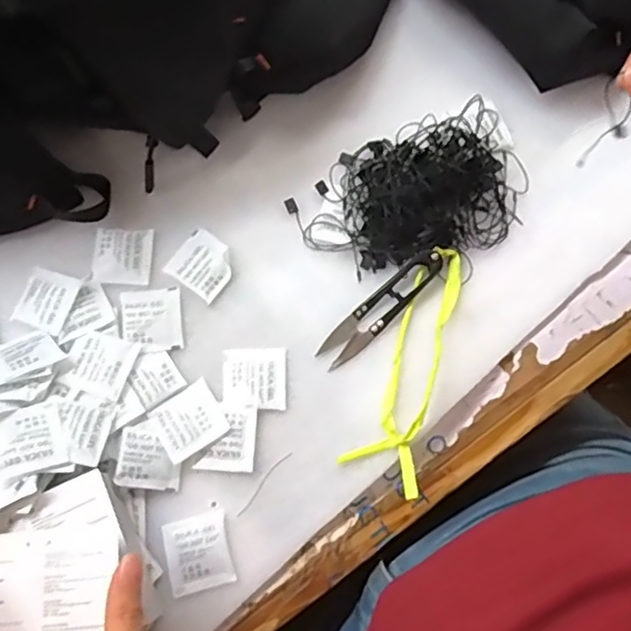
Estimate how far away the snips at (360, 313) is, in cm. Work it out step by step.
Edges: (330, 367), (442, 259)
Real size ~ 10.3 cm
Size in the image = sqrt((442 - 330)**2 + (367 - 259)**2) = 156 px
Focal length ~ 620 px
Depth = focal length * real size / size in the image = 620 * 10.3 / 156 = 40.9 cm
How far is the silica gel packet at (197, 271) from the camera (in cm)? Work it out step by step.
Edges: (179, 247), (228, 283)
Real size ~ 4.1 cm
Size in the image = sqrt((228 - 179)**2 + (283 - 247)**2) = 61 px
Depth = focal length * real size / size in the image = 620 * 4.1 / 61 = 41.7 cm
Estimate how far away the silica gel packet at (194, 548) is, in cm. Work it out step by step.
Edges: (191, 517), (205, 590)
Real size ~ 4.6 cm
Size in the image = sqrt((205 - 191)**2 + (590 - 517)**2) = 74 px
Depth = focal length * real size / size in the image = 620 * 4.6 / 74 = 38.5 cm
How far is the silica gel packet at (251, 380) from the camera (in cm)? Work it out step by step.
Edges: (222, 379), (286, 379)
Real size ~ 4.2 cm
Size in the image = 286 - 222 = 64 px
Depth = focal length * real size / size in the image = 620 * 4.2 / 64 = 40.7 cm
